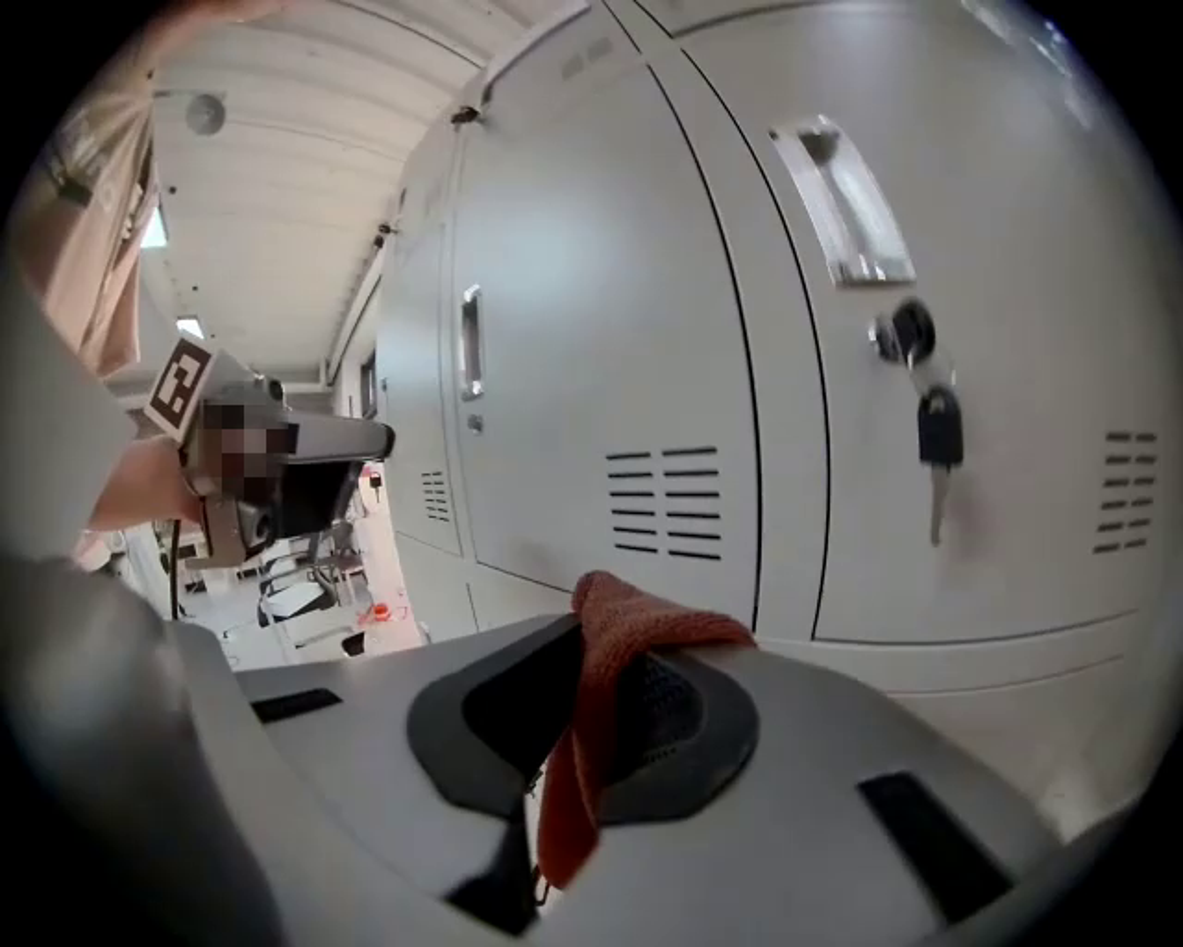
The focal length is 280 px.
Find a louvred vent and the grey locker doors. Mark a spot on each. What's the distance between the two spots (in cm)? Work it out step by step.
Louvred vent: at (664, 498), depth ≈ 15.2 cm
Grey locker doors: at (594, 333), depth ≈ 16.2 cm
Gap across the image ≈ 10.8 cm
Depth gap = 16.2 - 15.2 = 1.0 cm
Distance = √(gap across the image² + depth gap²) = √(10.8² + 1.0²) = 10.8 cm
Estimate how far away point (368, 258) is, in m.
1.604
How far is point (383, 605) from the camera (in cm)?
104.1
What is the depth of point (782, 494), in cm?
11.6
